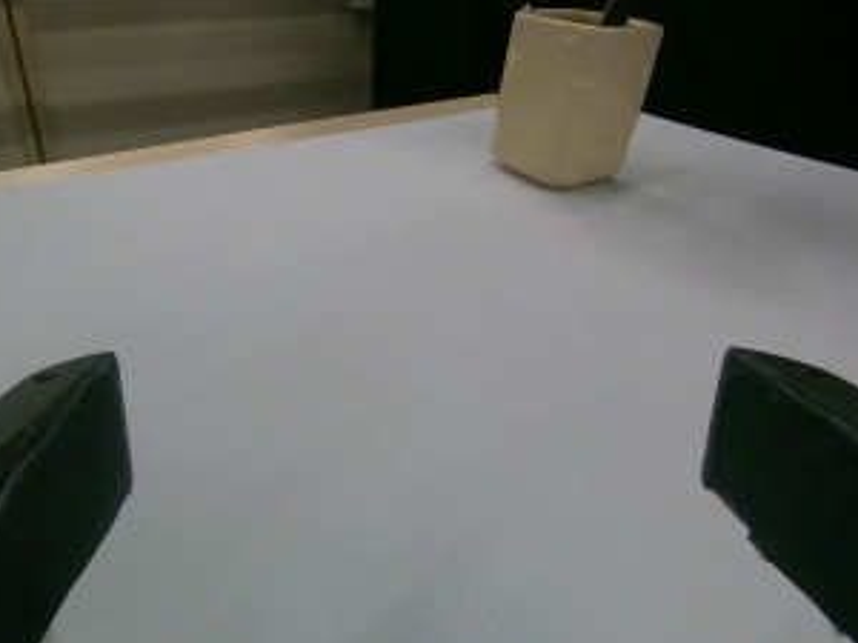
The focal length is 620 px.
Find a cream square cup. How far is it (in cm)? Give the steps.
Position in the image: (579, 64)
Edges: (501, 86), (638, 112)
Span in the image = √((638 - 501)² + (112 - 86)²) = 139 px
Physical span ≈ 9.8 cm
Distance = focal length · physical span / span in the image = 620 · 9.8 / 139 = 43.7 cm
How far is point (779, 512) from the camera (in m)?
0.078
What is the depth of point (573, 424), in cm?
24.1
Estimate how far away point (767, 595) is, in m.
0.184
